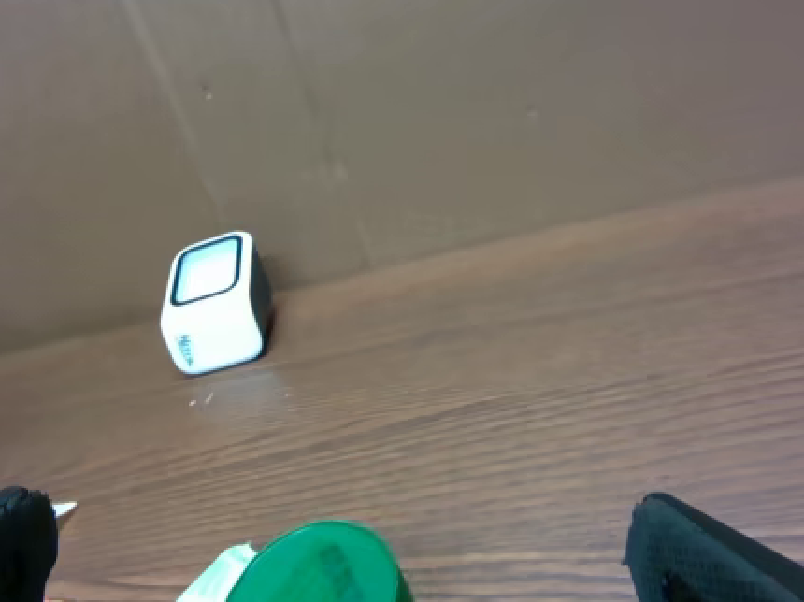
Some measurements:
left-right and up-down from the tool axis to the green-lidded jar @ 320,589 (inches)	left: 0.3, down: 4.2
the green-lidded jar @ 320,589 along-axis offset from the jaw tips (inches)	3.0
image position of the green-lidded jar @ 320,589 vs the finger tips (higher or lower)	lower
